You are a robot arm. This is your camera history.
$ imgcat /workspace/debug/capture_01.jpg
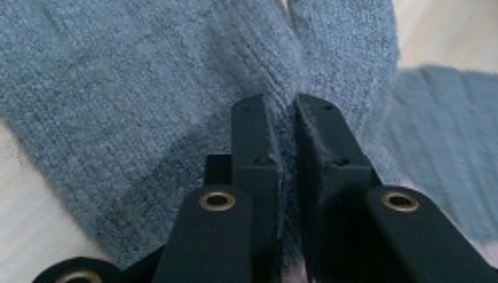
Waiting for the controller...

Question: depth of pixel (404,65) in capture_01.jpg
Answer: approximately 250 mm

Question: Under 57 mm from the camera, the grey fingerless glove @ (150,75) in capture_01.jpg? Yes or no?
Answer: no

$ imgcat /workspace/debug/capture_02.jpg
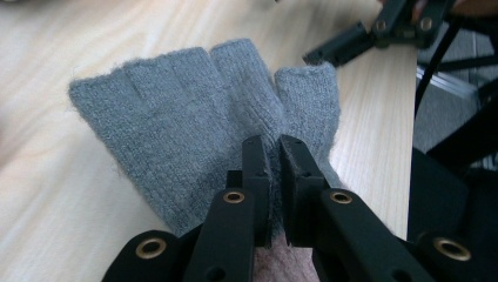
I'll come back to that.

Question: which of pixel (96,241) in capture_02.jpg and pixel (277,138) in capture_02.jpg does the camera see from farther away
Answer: pixel (96,241) in capture_02.jpg

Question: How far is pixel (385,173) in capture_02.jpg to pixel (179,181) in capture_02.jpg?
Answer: approximately 162 mm

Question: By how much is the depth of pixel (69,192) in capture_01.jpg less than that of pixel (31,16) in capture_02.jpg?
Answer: 84 mm

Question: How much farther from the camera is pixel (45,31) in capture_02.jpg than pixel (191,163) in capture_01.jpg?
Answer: 68 mm

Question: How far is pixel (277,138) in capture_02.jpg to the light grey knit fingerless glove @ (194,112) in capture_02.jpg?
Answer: approximately 40 mm

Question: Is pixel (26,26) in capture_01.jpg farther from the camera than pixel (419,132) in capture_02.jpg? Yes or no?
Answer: no

